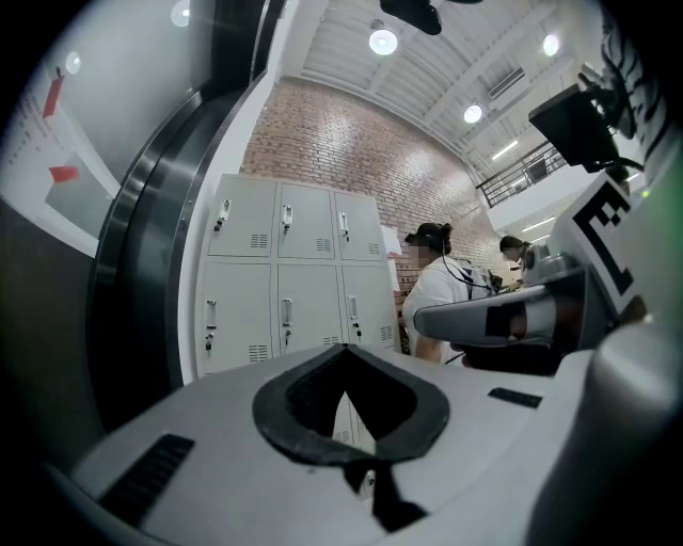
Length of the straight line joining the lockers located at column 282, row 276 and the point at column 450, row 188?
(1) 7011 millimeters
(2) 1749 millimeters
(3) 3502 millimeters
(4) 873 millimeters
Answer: (3) 3502 millimeters
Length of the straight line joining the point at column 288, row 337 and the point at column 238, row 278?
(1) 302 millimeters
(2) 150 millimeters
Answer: (1) 302 millimeters
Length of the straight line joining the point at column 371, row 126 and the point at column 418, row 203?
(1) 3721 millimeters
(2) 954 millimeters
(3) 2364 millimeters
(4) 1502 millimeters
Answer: (4) 1502 millimeters
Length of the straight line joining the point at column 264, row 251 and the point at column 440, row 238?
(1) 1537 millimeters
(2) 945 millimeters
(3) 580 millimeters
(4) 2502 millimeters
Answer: (2) 945 millimeters
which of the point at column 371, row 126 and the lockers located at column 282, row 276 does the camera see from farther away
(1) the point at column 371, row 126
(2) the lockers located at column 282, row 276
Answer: (1) the point at column 371, row 126
